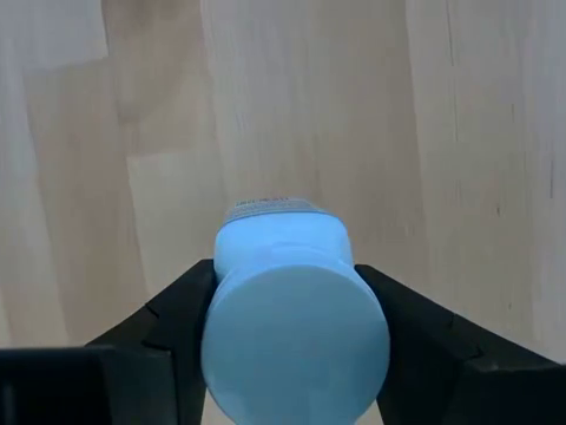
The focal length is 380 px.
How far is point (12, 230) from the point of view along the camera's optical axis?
18.9 cm

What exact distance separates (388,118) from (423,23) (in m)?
0.04

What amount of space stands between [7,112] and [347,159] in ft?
0.56

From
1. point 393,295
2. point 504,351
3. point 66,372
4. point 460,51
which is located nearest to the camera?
point 66,372

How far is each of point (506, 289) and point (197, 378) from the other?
6.77 inches

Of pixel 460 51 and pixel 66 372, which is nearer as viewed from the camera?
pixel 66 372

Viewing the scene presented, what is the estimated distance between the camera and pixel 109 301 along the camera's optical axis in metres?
0.19

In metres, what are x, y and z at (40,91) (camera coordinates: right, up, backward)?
(-0.121, 0.060, -0.182)

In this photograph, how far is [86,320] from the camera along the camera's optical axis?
0.635ft

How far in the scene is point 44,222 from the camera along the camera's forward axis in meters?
0.19

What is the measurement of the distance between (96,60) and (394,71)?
5.60 inches

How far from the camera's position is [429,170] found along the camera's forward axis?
0.600 feet

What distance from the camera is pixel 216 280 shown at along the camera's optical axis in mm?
92

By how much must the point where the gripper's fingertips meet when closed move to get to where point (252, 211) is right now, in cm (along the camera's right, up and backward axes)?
(-1.1, 2.0, 0.0)

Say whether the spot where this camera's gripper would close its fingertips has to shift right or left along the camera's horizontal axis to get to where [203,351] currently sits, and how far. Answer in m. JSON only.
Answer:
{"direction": "left", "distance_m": 0.018}

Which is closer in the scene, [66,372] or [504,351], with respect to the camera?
[66,372]

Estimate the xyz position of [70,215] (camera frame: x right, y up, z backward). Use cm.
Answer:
(-10.9, -0.2, -18.8)

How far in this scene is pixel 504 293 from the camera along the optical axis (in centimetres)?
18.8

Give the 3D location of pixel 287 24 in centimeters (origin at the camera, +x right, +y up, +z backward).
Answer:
(0.2, 8.7, -17.7)

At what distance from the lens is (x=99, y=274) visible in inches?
7.51

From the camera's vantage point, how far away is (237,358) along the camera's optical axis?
0.250 ft

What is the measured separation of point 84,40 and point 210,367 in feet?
0.58

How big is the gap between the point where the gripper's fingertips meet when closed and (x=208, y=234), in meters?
0.09

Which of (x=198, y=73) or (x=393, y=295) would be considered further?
(x=198, y=73)

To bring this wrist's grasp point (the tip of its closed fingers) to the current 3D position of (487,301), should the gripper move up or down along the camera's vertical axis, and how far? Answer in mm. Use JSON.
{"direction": "down", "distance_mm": 23}

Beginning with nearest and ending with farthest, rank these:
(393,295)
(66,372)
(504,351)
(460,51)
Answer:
(66,372) → (504,351) → (393,295) → (460,51)

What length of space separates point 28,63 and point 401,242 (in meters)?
0.20
